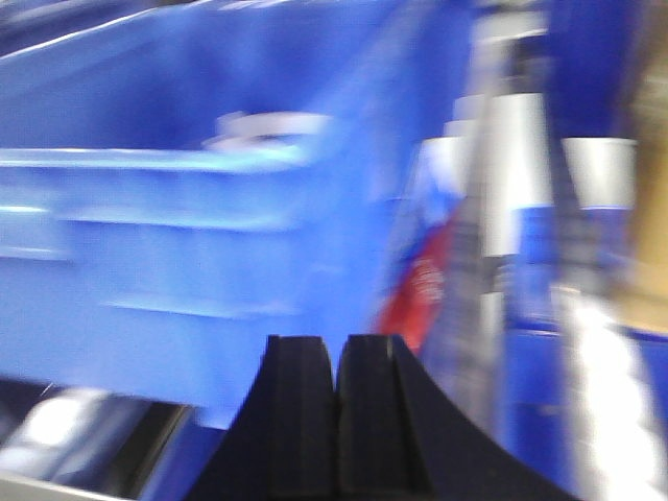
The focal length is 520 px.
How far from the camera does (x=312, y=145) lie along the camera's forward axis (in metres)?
0.216

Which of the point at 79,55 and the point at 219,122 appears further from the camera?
the point at 219,122

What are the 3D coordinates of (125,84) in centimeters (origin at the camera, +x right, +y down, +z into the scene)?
(-21.4, -15.5, 53.2)

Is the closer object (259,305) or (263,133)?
(259,305)

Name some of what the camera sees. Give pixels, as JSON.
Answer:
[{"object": "red bag", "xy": [424, 288]}]

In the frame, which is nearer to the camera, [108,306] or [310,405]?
[310,405]

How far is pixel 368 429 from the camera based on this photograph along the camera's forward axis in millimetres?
87

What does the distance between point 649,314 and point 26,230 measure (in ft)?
1.134

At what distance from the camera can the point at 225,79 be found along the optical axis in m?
0.609

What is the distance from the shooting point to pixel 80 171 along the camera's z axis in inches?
8.60

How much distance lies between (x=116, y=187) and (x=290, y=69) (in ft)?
1.346

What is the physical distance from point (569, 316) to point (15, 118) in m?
0.451

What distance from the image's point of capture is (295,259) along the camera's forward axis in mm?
219

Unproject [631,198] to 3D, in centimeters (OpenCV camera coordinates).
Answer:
(18.5, -2.2, 32.3)

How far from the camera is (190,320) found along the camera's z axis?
0.833 feet

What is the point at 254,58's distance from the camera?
0.593m

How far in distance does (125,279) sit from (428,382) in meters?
0.194

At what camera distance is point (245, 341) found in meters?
0.252
